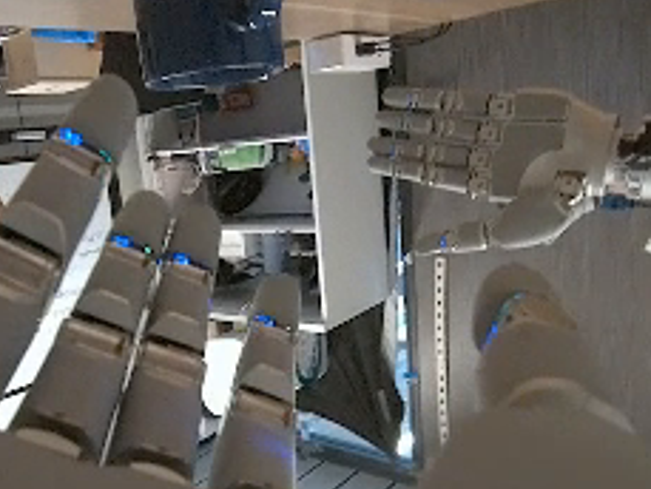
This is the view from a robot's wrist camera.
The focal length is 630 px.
lens-to-pixel (422, 200) distance	8.0 feet
viewer distance to pixel (291, 260)	8.2 feet
camera-to-pixel (638, 342) distance	7.1 feet
dist pixel (245, 257) to pixel (157, 24)	7.5 feet
camera-to-pixel (245, 257) distance	8.5 feet
depth reading for pixel (288, 234)	8.2 feet
